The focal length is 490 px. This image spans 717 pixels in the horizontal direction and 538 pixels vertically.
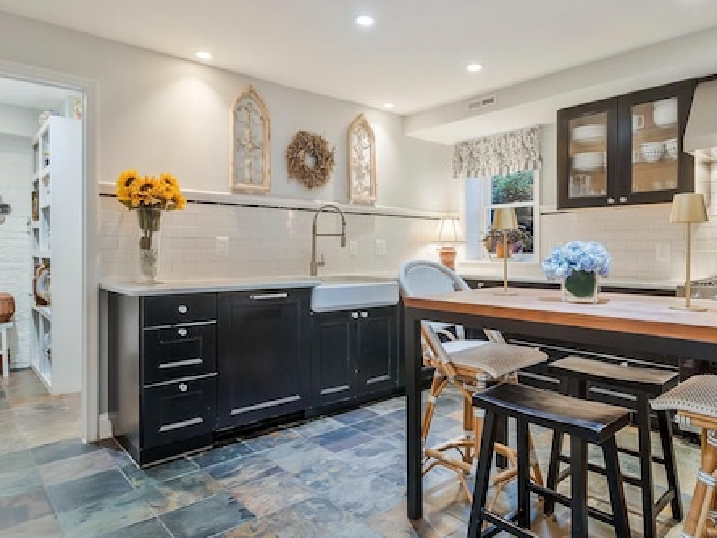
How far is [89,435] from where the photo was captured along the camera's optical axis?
10.1ft

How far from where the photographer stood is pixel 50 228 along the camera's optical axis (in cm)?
401

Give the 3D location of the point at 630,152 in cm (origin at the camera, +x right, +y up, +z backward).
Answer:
(192, 82, -331)

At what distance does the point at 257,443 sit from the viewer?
9.84 feet

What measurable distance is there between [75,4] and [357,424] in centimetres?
292

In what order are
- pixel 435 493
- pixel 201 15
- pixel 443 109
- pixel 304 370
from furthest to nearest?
pixel 443 109 > pixel 304 370 > pixel 201 15 > pixel 435 493

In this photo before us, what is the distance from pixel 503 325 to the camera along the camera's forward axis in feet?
5.64

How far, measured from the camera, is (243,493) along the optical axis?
7.82ft

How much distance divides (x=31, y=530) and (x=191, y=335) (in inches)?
42.4

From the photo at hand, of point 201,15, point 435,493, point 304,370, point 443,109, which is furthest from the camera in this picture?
point 443,109

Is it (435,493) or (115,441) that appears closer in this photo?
(435,493)

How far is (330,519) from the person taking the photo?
2127 mm

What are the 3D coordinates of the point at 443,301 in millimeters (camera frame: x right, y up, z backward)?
(339, -127, -1913)

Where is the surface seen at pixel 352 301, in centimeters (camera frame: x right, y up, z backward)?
(-3, -23, -348)

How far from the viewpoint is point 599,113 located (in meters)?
3.49

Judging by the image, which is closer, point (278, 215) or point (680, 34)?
point (680, 34)

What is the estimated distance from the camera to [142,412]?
8.88ft

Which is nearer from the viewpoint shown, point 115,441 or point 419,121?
point 115,441

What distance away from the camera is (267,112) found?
3.77 m

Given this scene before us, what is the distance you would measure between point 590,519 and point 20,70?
366cm

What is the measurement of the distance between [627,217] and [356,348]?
2.31m

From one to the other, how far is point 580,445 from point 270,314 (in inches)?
83.6

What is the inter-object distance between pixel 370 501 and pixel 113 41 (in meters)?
3.06
